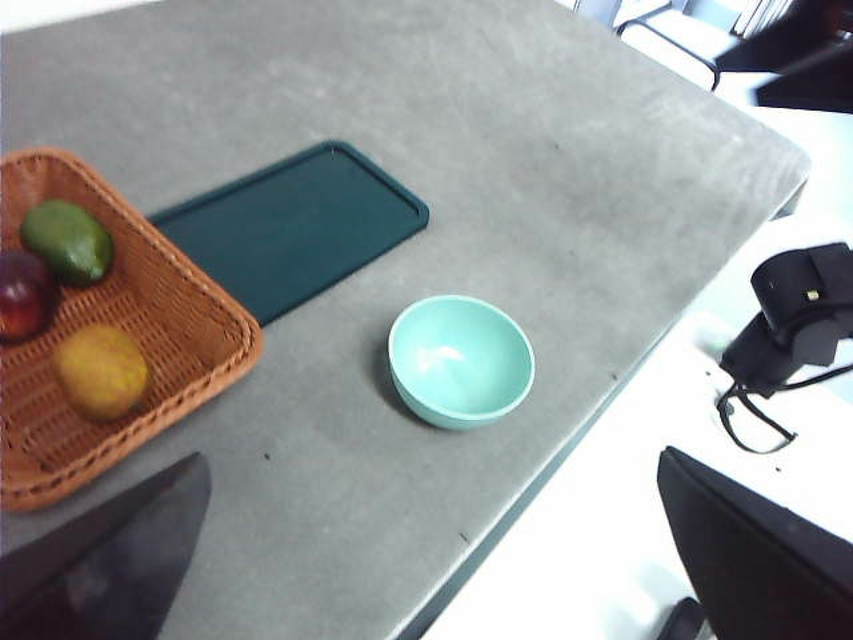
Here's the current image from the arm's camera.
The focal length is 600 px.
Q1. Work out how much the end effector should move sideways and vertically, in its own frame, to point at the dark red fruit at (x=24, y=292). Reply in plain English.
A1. Shift 29.5 cm to the left and 6.2 cm down.

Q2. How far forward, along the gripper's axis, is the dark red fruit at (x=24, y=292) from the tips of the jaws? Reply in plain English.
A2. Close to 30.9 cm.

